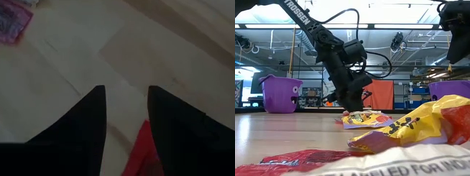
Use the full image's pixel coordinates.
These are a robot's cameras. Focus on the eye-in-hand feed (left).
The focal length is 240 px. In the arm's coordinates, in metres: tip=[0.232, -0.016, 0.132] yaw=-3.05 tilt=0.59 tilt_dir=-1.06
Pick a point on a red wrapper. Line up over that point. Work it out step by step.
Red wrapper: pixel (140, 156)
Where the gripper would land: (152, 95)
Offset right in the picture ≈ -0.014 m
Offset up in the picture ≈ -0.063 m
Picture right, in the arm's axes = (cos(yaw), sin(yaw)) = (cos(-3.05), sin(-3.05)) = (-0.996, -0.091)
Picture up, in the arm's axes = (-sin(yaw), cos(yaw)) = (0.091, -0.996)
Move = offset right × picture right + offset up × picture up = -0.014 × (-0.996, -0.091) + (-0.063) × (0.091, -0.996) = (0.008, 0.064) m
New position = tip + move = (0.232, -0.016) + (0.008, 0.064) = (0.240, 0.048) m
Distance to move = √(0.008² + 0.064²) = 0.064 m
Lined up before moving (within 0.02 m)? 0.064 ≥ 0.02, so no
